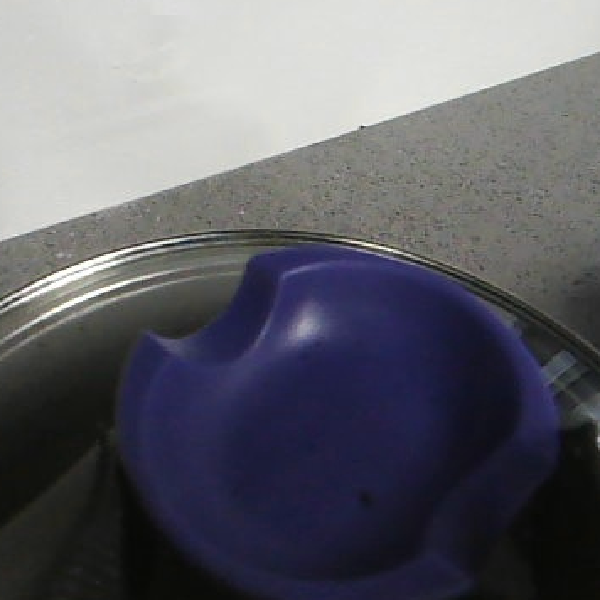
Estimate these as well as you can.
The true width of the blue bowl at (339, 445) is 0.053 m.
